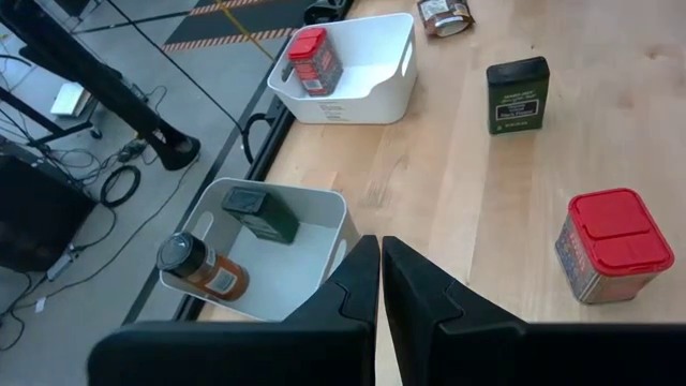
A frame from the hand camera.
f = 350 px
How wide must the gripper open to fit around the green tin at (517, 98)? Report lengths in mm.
~59 millimeters
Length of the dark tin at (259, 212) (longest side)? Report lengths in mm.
~92 millimeters
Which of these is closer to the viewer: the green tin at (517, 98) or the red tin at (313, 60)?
the green tin
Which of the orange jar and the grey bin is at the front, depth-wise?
the orange jar
